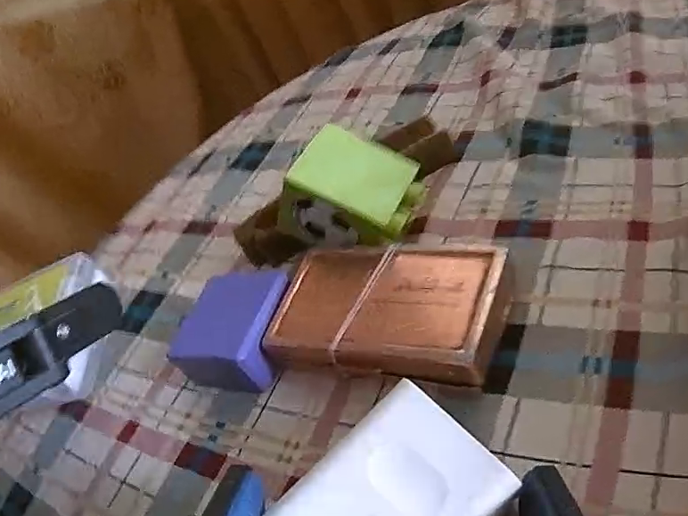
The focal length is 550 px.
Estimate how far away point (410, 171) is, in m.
0.18
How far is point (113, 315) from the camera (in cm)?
17.5
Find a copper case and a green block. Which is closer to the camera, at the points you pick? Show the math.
Copper case: pixel (429, 318), depth ~ 14.9 cm
Green block: pixel (349, 189), depth ~ 17.5 cm
Depths: 14.9 < 17.5
Closer to the camera: copper case
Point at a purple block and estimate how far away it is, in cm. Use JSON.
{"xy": [216, 350], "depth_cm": 17.4}
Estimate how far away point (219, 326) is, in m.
0.18
